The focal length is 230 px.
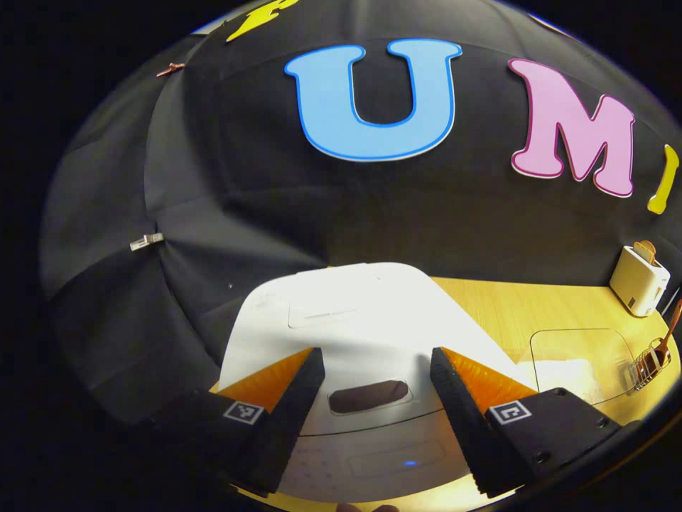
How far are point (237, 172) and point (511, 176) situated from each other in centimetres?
60.2

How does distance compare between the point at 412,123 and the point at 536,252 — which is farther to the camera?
the point at 536,252

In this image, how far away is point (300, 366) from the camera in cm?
12.3

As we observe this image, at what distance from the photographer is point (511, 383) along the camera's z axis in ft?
0.244

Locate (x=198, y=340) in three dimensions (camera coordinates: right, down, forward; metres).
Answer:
(-0.472, 0.297, 0.581)

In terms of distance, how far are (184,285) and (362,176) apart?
1.972 ft

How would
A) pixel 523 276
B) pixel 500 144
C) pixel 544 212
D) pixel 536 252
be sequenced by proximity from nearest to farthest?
pixel 500 144
pixel 544 212
pixel 536 252
pixel 523 276

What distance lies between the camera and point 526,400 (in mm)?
52

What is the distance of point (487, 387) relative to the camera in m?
0.079

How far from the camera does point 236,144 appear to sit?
0.444m

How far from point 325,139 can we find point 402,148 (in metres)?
0.145

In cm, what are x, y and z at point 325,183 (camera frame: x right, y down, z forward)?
(-3.7, -17.0, 44.7)

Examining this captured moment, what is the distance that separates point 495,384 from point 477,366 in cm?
2.3

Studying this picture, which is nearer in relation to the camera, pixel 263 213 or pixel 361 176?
pixel 361 176

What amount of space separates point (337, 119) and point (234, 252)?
48.8 centimetres

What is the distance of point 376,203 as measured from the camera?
17.61 inches

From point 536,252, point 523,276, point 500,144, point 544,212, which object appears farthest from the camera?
point 523,276

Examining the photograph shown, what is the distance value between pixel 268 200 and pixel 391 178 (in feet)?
0.975

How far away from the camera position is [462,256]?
0.469 meters

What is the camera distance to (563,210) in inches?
11.46

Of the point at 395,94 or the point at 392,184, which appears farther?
the point at 392,184

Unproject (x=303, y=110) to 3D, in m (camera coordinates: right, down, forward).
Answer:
(-0.086, -0.315, 0.352)

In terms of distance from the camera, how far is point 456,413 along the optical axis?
73 millimetres
